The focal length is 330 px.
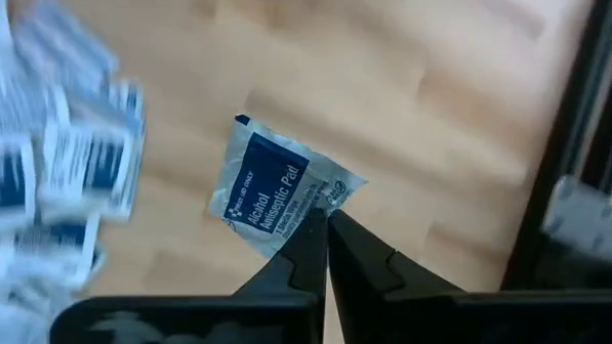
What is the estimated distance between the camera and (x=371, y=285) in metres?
0.064

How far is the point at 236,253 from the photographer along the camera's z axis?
250 mm

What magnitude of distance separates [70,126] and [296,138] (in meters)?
0.150

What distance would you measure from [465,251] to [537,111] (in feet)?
0.513

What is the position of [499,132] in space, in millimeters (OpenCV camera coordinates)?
(182, -37, 318)

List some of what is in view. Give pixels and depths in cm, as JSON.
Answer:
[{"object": "alcohol prep pad packet", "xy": [274, 188], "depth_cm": 10.2}]

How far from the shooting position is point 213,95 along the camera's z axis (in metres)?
0.242

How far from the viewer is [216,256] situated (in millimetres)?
246

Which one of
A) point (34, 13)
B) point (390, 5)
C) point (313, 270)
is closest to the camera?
point (313, 270)

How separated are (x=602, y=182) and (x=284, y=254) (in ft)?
1.335

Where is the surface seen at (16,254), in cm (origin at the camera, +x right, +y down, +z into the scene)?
(-17.6, 5.0, 20.1)

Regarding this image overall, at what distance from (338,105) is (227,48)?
9.5 centimetres

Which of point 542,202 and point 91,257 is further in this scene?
point 542,202

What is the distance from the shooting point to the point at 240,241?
0.251 m

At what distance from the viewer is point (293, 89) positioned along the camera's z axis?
0.848 ft

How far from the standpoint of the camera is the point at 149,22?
0.746ft

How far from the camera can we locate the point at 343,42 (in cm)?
26.9

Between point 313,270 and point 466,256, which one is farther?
point 466,256
